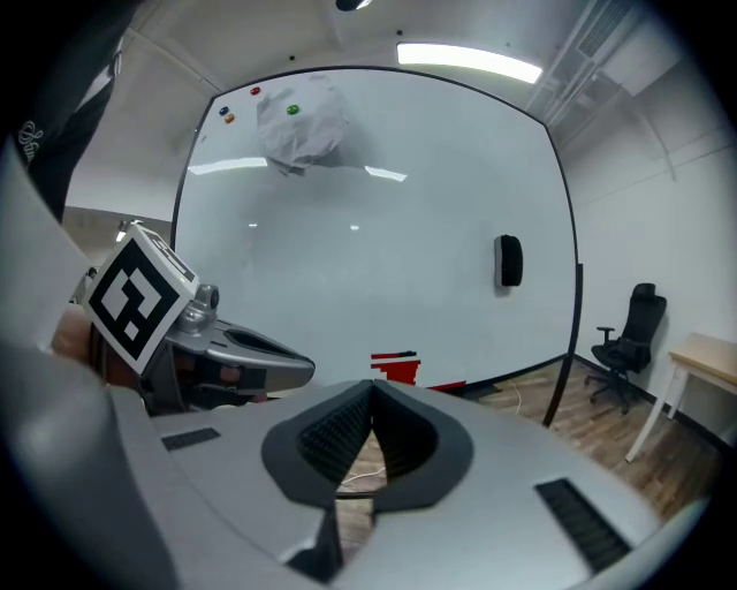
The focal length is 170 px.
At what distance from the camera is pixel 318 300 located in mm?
325

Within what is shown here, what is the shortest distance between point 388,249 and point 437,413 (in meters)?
0.30

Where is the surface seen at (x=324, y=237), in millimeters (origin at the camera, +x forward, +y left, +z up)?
(317, 91, 108)

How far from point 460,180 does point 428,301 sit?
11.26 inches

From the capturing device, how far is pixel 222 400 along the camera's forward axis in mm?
103

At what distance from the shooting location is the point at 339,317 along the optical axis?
1.084ft

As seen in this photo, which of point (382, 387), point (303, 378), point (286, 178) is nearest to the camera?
point (382, 387)

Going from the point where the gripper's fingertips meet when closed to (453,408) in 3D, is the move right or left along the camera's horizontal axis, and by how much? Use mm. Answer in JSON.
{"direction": "right", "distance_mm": 45}

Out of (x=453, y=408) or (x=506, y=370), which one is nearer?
(x=453, y=408)

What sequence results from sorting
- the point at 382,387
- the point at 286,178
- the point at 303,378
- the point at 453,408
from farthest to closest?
the point at 286,178 → the point at 303,378 → the point at 382,387 → the point at 453,408

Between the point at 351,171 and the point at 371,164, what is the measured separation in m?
0.04

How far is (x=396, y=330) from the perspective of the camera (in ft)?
1.12

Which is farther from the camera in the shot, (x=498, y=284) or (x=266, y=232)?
(x=498, y=284)

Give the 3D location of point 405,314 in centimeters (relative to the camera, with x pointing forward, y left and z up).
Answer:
(34.0, -6.8, -3.9)

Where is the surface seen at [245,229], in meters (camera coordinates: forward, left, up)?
(0.301, 0.261, 0.133)

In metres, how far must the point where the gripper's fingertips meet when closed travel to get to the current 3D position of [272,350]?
0.11

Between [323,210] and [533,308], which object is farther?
[533,308]

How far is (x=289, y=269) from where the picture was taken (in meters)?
0.32

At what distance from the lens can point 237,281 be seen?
0.31 metres

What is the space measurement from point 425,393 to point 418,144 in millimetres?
462

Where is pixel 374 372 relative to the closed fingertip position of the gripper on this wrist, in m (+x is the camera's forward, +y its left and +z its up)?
(0.238, -0.013, -0.111)

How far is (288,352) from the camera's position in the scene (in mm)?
160

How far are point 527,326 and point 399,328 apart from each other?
1.204 ft

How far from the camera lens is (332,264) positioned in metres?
0.32

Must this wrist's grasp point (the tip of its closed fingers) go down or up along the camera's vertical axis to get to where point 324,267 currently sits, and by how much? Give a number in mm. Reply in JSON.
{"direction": "up", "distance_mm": 103}

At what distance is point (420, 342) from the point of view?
1.140 ft

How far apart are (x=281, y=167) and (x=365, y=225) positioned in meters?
0.23
